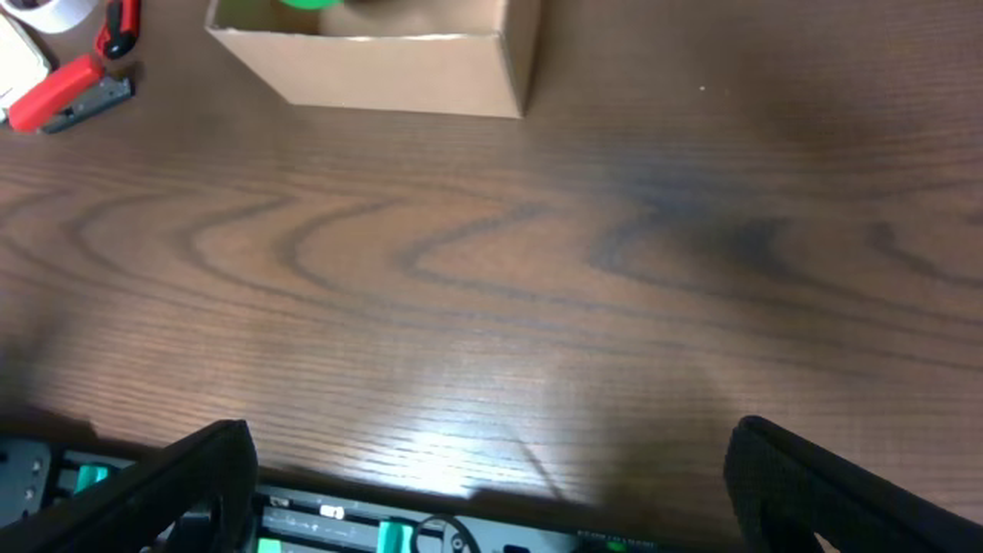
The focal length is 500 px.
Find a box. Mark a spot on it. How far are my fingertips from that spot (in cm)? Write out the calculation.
Where the fingertips would meet: pixel (485, 457), depth ≈ 9.5 cm
Box: pixel (374, 54), depth ≈ 30.2 cm
Forward = object depth - fingertip depth = 30.2 - 9.5 = 20.7 cm
Right of the fingertips ≈ -6.8 cm
Down from the fingertips ≈ -16.8 cm
Straight-line distance = √(forward² + right² + down²) = √(20.7² + (-6.8)² + (-16.8)²) = 27.5 cm
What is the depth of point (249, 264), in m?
0.39
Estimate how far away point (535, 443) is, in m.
0.32
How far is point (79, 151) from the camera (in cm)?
44.1
